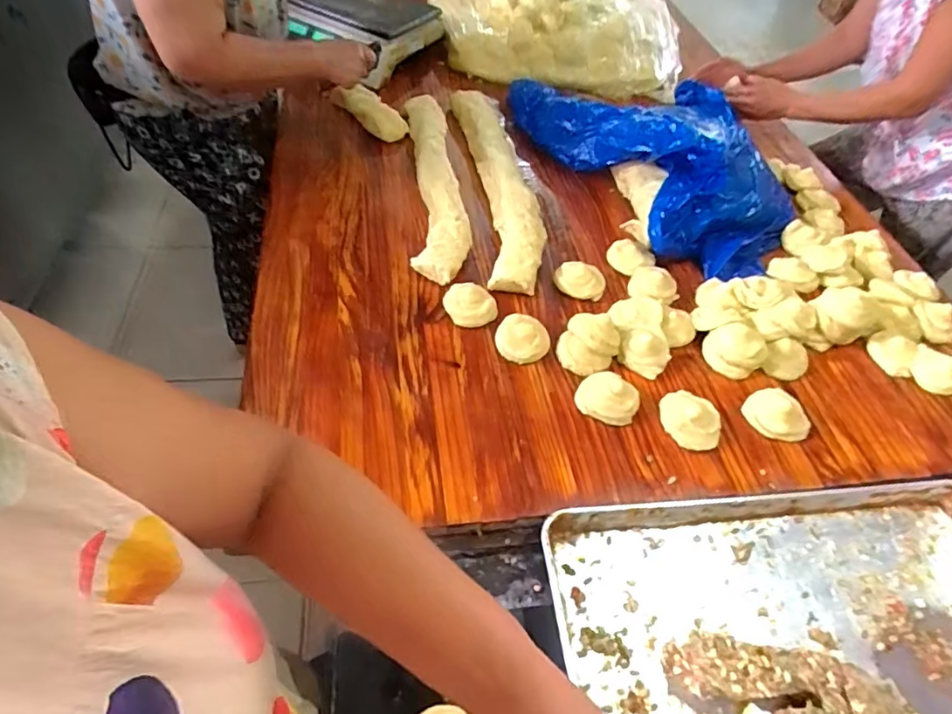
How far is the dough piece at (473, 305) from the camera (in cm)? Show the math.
Edges: (442, 305), (497, 305)
Actual size ~ 8.5 cm
Size in pixels = 497 - 442 = 55 px
Focal length ~ 560 px
Distance from the camera = focal length * actual size / size in pixels = 560 * 8.5 / 55 = 86.5 cm
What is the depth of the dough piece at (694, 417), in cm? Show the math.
Edges: (659, 419), (721, 419)
Actual size ~ 8.5 cm
Size in pixels = 721 - 659 = 62 px
Distance from the camera = focal length * actual size / size in pixels = 560 * 8.5 / 62 = 76.8 cm
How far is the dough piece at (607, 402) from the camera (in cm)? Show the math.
Edges: (579, 383), (637, 412)
Actual size ~ 9.0 cm
Size in pixels = sqrt((637 - 579)**2 + (412 - 383)**2) = 65 px
Distance from the camera = focal length * actual size / size in pixels = 560 * 9.0 / 65 = 77.5 cm
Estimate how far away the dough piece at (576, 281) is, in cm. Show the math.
Edges: (553, 280), (605, 280)
Actual size ~ 8.9 cm
Size in pixels = 605 - 553 = 52 px
Distance from the camera = focal length * actual size / size in pixels = 560 * 8.9 / 52 = 95.8 cm
